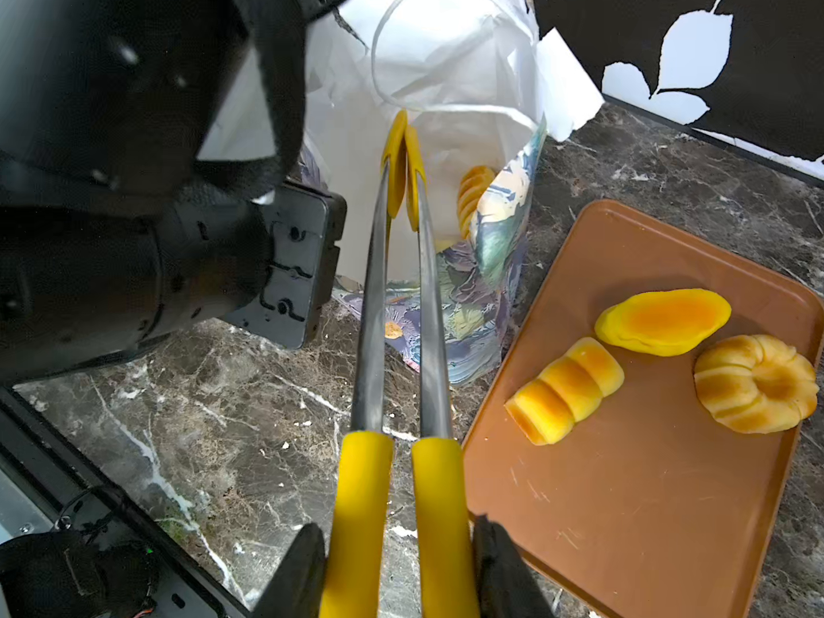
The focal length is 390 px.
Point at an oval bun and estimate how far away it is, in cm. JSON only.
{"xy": [664, 321], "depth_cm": 37.9}
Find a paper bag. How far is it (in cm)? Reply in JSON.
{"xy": [477, 273], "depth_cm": 21.7}
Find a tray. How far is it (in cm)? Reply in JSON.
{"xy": [626, 531], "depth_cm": 36.3}
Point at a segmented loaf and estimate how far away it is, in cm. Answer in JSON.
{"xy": [566, 390], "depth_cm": 33.5}
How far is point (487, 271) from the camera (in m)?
0.216
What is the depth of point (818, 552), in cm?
35.0
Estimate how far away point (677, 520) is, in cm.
36.3
